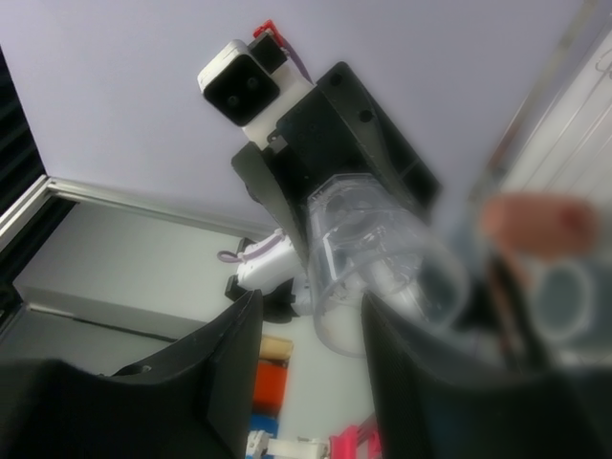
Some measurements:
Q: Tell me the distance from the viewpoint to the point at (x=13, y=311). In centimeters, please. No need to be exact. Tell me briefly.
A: Close to 237 centimeters.
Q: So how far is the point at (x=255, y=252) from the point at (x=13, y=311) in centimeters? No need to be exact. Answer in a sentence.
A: My estimate is 267 centimeters.
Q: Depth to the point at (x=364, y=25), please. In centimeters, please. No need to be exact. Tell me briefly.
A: About 55 centimeters.
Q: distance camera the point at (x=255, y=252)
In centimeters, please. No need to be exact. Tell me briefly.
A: Somewhere near 49 centimeters.
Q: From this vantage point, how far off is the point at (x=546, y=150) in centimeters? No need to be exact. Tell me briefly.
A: Around 57 centimeters.
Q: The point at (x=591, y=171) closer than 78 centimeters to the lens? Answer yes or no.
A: Yes
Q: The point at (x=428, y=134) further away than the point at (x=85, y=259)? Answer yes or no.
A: No
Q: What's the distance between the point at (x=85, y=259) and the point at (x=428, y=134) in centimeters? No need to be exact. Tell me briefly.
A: approx 245 centimeters
